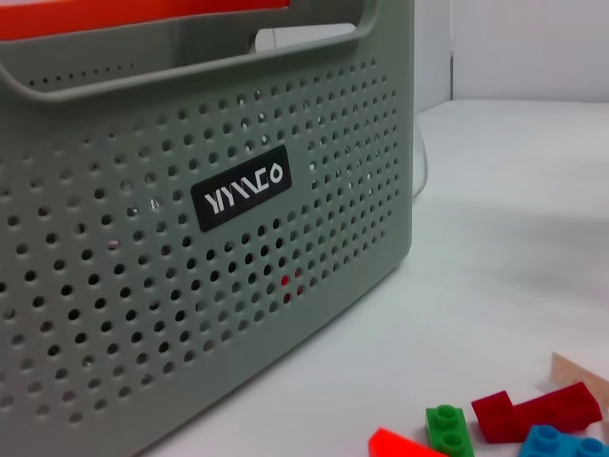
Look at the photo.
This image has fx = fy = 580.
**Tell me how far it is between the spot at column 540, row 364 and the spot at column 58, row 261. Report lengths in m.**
0.228 meters or so.

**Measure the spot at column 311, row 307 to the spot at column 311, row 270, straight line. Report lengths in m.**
Somewhere around 0.021 meters.

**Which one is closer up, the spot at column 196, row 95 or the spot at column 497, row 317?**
The spot at column 196, row 95, it seems.

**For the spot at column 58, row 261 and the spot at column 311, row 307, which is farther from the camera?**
Farther: the spot at column 311, row 307

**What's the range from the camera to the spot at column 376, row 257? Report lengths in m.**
The camera is 0.360 meters from the spot at column 376, row 257.

